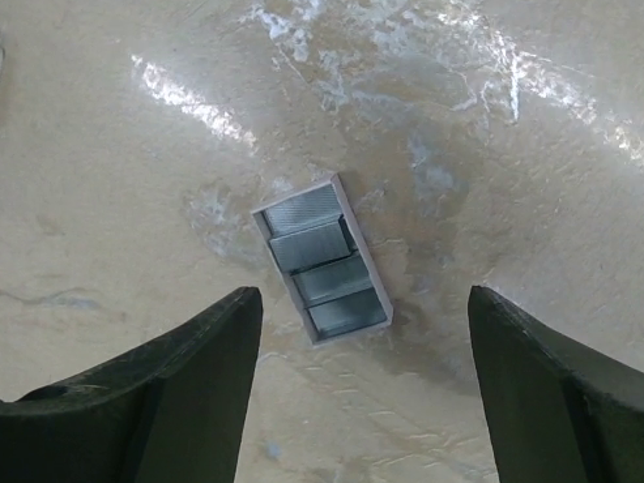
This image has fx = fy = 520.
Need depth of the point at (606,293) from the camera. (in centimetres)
The point at (606,293) appears at a camera distance of 17.0 cm.
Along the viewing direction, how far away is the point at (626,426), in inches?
Relative to the camera, the point at (626,426) sits at a depth of 2.2 in.
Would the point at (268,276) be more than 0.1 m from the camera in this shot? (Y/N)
Y.
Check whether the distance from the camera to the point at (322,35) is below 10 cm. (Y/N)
N.
